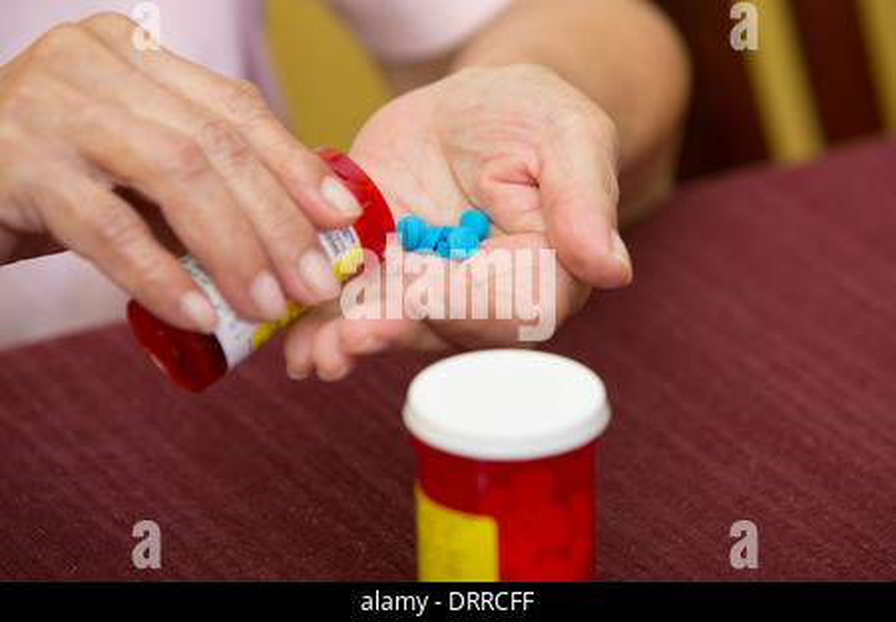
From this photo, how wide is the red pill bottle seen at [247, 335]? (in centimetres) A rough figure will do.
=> 3 centimetres
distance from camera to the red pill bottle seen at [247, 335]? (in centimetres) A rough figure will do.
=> 44 centimetres
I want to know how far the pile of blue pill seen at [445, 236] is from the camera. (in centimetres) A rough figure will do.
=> 50 centimetres
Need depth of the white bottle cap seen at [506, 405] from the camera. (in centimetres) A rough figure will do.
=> 38 centimetres
